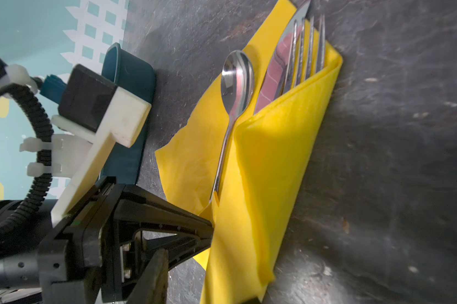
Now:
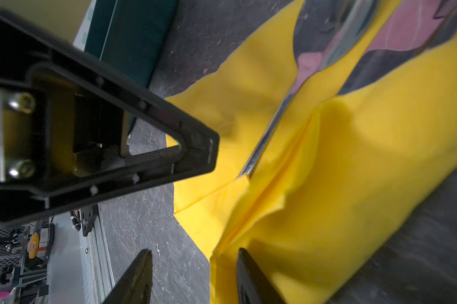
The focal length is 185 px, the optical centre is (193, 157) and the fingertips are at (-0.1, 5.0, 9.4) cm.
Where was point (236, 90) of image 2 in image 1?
[199, 136]
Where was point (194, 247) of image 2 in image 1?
[194, 262]
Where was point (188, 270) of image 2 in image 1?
[193, 284]
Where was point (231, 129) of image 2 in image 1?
[201, 163]
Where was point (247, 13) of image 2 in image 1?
[197, 84]
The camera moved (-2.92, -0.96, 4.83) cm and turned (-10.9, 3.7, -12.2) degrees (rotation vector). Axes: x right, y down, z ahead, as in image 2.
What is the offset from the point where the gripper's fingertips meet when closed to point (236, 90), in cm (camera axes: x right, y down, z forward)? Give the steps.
Match in image 1: (199, 136)
Lens distortion: small
Without the rotation = (199, 136) rotated by (10.9, -3.7, 12.2) degrees = (195, 100)
Disparity in x = 195 - 236 = -41 px
Pixels from centre = 195 - 193 = 2 px
Depth = (focal length × move right - pixels from centre × move ahead) / disparity = (185 × (-2.92) - 2 × 4.83) / (-41) = (-540.2 - 9.66) / (-41) = -549.86 / (-41) = 13.4 cm
Right of the camera ≈ 3.1 cm
Down from the camera ≈ -4.5 cm
From the fingertips = (right, down, depth) - fingertips = (3.1, -4.5, 13.4) - (-0.1, 5.0, 9.4) = (3.2, -9.5, 4.0) cm
Would the fingertips close on that exact spot? no
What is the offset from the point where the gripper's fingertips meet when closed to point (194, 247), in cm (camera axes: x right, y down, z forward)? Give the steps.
Match in image 1: (194, 262)
Lens distortion: small
Without the rotation = (194, 262) rotated by (10.9, -3.7, 12.2) degrees = (166, 217)
Disparity in y = 217 - 247 = -30 px
Pixels from centre = 217 - 157 = 60 px
Depth = (focal length × move down - pixels from centre × move ahead) / disparity = (185 × (-0.96) - 60 × 4.83) / (-30) = (-177.6 - 289.8) / (-30) = -467.4 / (-30) = 15.6 cm
Right of the camera ≈ 0.1 cm
Down from the camera ≈ 7.1 cm
From the fingertips = (right, down, depth) - fingertips = (0.1, 7.1, 15.6) - (-0.1, 5.0, 9.4) = (0.2, 2.1, 6.2) cm
Would the fingertips close on that exact spot? no
